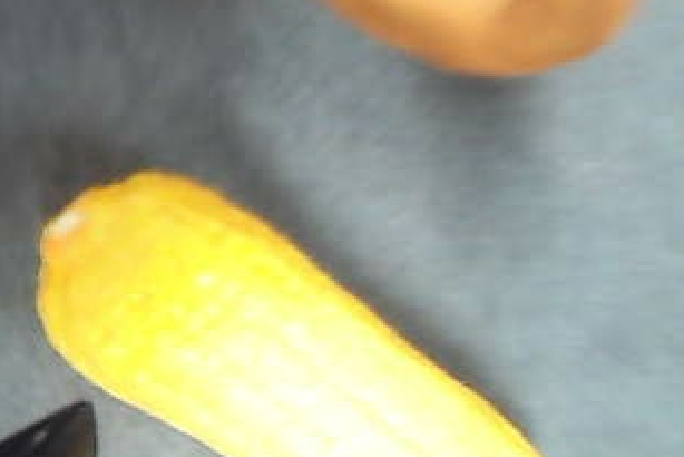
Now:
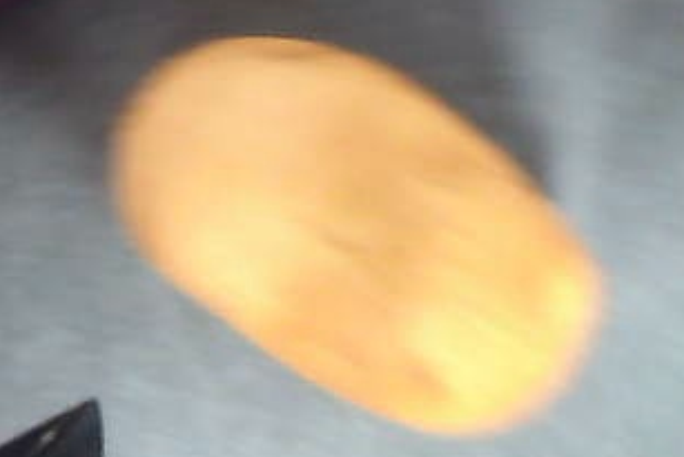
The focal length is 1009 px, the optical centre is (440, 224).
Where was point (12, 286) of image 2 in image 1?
[129, 30]
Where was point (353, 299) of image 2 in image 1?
out of view
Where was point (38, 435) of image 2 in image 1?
on the gripper
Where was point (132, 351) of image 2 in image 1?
[247, 78]
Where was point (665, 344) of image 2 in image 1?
out of view
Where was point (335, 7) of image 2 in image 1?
out of view
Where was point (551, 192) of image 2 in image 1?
out of view
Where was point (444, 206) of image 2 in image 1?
out of view
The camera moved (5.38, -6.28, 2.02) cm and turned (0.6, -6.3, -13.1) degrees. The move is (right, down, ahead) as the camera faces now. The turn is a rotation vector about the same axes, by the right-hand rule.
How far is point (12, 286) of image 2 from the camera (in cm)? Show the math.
In image 1: (129, 30)
Lens distortion: small
Without the rotation = (129, 30) rotated by (-0.6, 6.3, 13.1) degrees = (295, -6)
Disparity in y = -6 - 286 = -292 px
Pixels from centre = -6 - 224 = -230 px
Depth = (focal length × move down - pixels from centre × move ahead) / disparity = (1009 × (-6.28) - (-230) × 2.02) / (-292) = (-6336.52 - (-464.6)) / (-292) = -5871.92 / (-292) = 20.1 cm
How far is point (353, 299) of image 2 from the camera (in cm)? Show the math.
In image 1: out of view, so can't triangulate
Depth ≈ 16.7 cm
